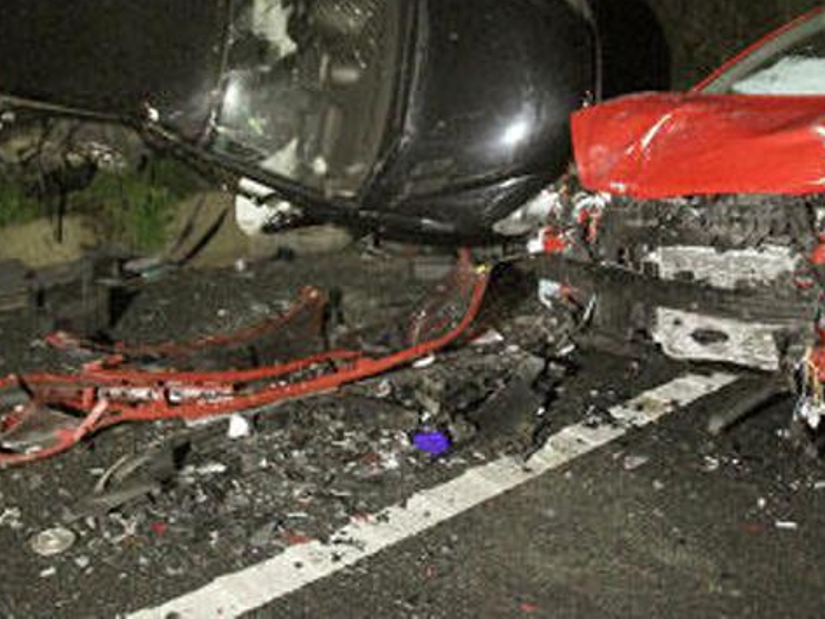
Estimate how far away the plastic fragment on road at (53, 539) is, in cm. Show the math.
Edge pixels: (30, 548), (77, 536)
Actual size ≈ 14.7 cm
Size in the image = √((77 − 30)² + (548 − 536)²) = 49 px
Focal length ≈ 1150 px
Distance from the camera = focal length × actual size / size in the image = 1150 × 14.7 / 49 = 345.0 cm
